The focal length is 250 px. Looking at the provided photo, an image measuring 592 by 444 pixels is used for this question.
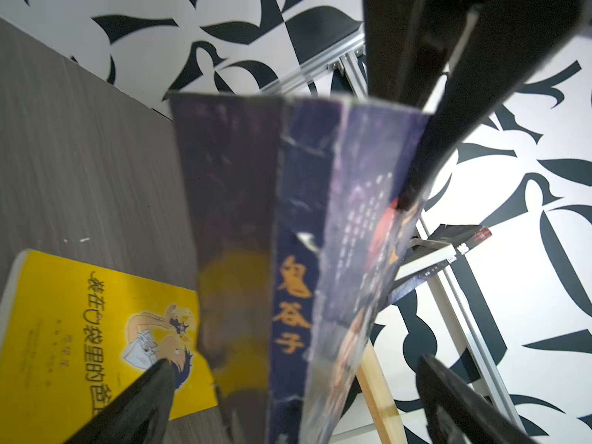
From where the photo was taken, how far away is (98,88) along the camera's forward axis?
36.5 centimetres

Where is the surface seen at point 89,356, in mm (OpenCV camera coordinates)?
(-179, 110, 217)

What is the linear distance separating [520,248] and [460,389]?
613 mm

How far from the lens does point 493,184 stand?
0.531 metres

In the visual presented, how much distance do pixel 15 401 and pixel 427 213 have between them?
0.640 metres

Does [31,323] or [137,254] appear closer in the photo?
[31,323]

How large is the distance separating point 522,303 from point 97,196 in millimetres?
762

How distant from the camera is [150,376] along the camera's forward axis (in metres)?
0.081

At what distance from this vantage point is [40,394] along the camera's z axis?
0.179 meters

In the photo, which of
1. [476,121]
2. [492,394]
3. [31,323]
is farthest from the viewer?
[492,394]

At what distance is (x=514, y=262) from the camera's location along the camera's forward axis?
51.6cm

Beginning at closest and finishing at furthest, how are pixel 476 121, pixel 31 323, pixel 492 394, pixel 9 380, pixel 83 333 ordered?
1. pixel 476 121
2. pixel 9 380
3. pixel 31 323
4. pixel 83 333
5. pixel 492 394

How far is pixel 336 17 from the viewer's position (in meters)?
0.522

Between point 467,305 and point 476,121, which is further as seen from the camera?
point 467,305

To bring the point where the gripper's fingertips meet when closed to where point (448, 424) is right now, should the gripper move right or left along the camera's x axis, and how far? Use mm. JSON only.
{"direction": "right", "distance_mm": 48}

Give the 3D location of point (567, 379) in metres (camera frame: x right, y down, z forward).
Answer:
(0.539, 0.291, 0.486)

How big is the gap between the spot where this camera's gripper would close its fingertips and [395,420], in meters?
0.442

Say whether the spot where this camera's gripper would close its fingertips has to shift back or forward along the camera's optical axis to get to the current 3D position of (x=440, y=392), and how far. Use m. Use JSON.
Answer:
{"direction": "back", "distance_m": 0.017}

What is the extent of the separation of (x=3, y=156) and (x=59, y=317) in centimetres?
15.0

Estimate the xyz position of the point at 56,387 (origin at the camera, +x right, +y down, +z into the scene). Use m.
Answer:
(-0.182, 0.117, 0.189)

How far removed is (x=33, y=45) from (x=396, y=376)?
0.804m

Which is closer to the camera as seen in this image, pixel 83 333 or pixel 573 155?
pixel 83 333

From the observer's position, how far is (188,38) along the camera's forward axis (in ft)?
1.468

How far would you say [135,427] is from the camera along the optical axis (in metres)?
0.070

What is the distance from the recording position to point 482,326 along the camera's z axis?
20.76 inches

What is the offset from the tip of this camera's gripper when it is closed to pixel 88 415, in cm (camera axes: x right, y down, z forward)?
(-16.5, 9.4, 10.5)
